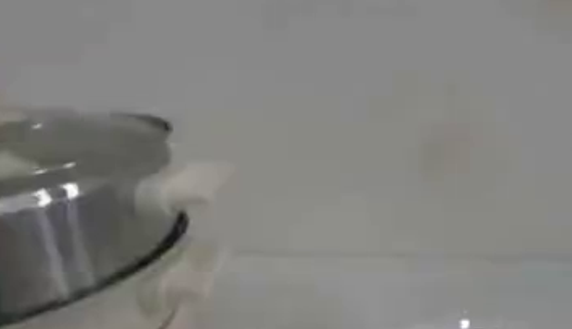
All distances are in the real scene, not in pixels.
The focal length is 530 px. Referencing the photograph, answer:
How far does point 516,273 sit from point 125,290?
1.545ft

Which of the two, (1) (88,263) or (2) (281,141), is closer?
(1) (88,263)

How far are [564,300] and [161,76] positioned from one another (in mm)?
548

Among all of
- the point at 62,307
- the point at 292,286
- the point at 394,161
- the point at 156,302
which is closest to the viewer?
the point at 62,307

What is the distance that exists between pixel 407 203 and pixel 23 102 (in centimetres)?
51.7

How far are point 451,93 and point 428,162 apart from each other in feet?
0.300

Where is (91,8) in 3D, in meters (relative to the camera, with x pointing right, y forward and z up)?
(-0.233, 0.690, 0.186)

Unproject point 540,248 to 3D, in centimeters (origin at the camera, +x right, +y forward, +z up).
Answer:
(33.8, 66.1, -11.0)

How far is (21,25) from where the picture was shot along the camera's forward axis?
2.322ft

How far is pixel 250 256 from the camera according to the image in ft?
2.310

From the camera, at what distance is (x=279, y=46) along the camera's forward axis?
66.7 centimetres

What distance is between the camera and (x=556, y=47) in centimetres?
61.4

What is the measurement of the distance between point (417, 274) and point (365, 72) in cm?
25.5

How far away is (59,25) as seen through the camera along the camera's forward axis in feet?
2.297

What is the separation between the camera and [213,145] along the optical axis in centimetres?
71.2

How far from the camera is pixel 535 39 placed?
2.022 ft

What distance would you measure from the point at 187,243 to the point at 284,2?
37.6cm

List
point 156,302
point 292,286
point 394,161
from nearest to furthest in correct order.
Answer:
1. point 156,302
2. point 292,286
3. point 394,161

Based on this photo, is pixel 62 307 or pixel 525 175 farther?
pixel 525 175

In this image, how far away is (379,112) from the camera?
66.7cm

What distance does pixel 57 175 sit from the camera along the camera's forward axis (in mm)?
289

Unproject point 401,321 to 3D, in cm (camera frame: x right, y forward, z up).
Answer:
(11.7, 51.6, -15.9)
